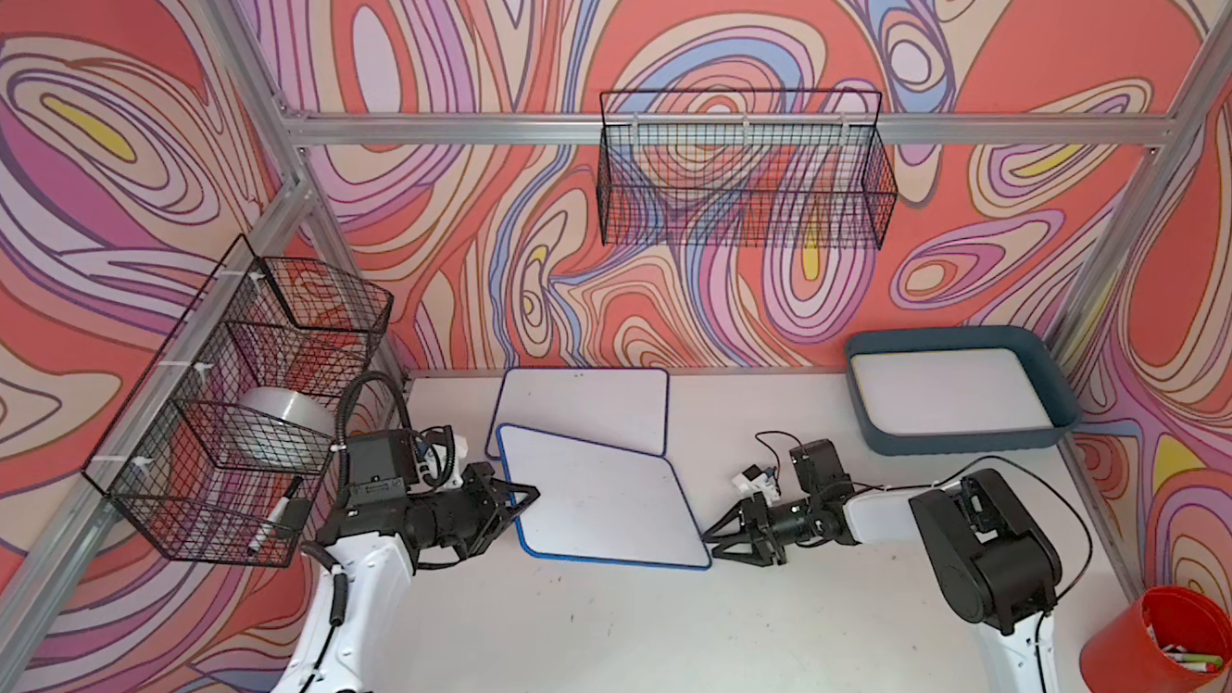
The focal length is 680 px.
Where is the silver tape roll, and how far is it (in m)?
(293, 428), 0.707 m
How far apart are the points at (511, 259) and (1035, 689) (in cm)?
92.0
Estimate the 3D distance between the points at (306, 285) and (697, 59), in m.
0.621
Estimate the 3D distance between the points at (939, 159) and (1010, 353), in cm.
40.9
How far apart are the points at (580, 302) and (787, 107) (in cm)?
45.1
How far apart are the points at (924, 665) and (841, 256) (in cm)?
63.4
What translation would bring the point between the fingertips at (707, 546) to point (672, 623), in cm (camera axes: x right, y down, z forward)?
-4.8, 9.9, -4.3
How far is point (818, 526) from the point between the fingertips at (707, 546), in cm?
17.9
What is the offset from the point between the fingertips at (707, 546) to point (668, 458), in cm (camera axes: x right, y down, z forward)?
-6.0, -12.3, 12.1
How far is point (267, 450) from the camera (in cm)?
74.1
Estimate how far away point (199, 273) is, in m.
0.761
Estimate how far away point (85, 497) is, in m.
0.609
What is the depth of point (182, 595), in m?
0.748
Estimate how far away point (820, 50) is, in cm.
86.5
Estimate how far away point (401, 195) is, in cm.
99.7
